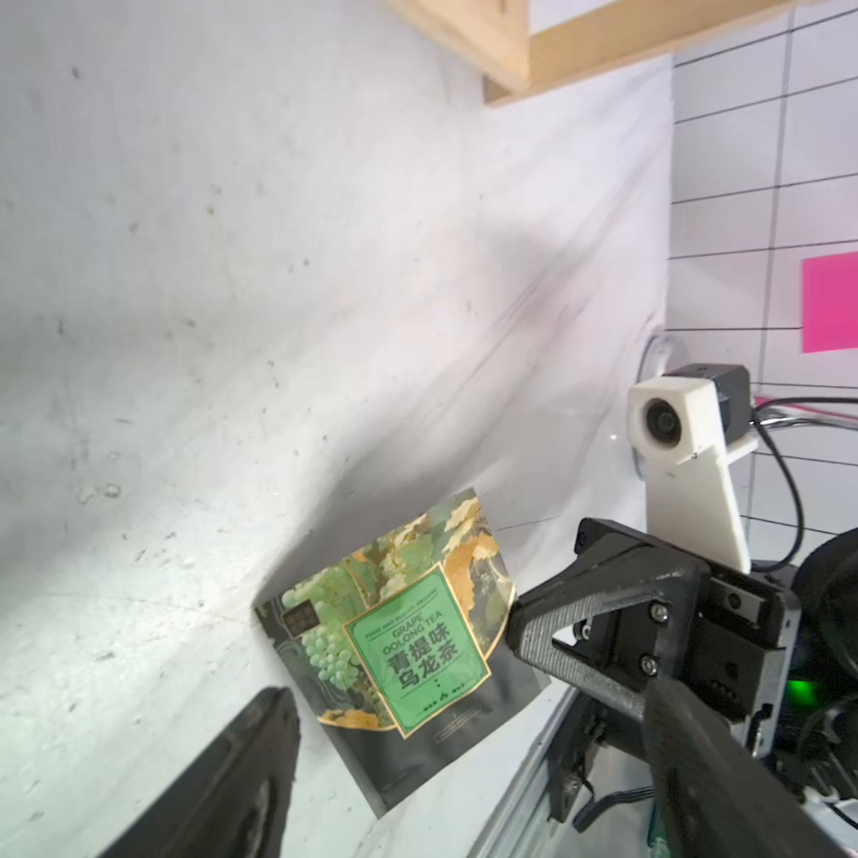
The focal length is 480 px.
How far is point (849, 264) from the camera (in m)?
0.414
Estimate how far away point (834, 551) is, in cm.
23.5
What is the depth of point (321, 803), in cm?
18.5
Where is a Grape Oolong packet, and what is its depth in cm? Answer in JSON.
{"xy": [384, 633], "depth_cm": 15.0}
